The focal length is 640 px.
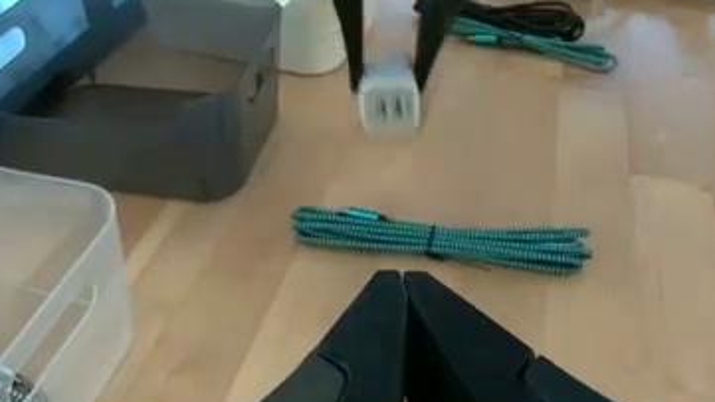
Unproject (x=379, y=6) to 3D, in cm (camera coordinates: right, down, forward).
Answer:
(2.0, -18.9, 62.3)

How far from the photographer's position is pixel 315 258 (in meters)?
0.370

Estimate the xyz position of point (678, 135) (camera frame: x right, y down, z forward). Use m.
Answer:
(0.227, -0.047, 0.464)

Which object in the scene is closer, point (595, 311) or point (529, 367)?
point (529, 367)

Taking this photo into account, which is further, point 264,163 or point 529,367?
point 264,163

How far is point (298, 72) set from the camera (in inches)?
20.69

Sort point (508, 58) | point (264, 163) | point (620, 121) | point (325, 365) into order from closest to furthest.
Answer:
point (325, 365) → point (264, 163) → point (620, 121) → point (508, 58)

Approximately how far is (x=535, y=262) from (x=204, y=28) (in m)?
0.294

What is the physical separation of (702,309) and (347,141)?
240 mm

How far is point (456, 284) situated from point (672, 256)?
127 millimetres

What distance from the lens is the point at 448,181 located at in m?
0.425

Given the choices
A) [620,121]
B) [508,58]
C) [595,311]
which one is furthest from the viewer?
[508,58]

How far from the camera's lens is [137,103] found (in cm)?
49.1

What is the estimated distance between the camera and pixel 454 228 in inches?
14.69

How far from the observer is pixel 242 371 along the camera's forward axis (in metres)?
0.313

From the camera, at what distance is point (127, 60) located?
1.685ft

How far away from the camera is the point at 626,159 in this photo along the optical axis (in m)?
0.442

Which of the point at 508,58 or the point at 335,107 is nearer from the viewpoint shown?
the point at 335,107

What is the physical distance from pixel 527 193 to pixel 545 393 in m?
0.362

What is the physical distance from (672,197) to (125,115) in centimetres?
38.6

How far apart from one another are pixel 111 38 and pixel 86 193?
10.03 inches

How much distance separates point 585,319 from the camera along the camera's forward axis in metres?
0.339

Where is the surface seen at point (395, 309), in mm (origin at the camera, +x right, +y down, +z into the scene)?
(5, 15, 88)
